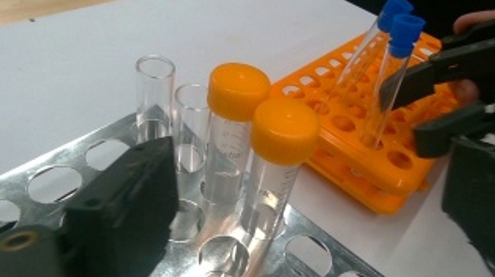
Does the blue cap located at (408, 24) have a width larger than 3 centimeters?
Answer:
no
